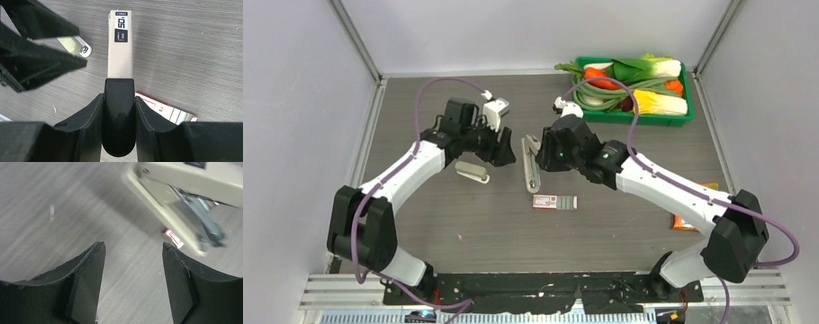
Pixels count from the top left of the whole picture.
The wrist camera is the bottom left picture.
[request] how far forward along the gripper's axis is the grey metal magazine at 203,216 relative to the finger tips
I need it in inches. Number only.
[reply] 0.8
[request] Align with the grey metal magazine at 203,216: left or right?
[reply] right
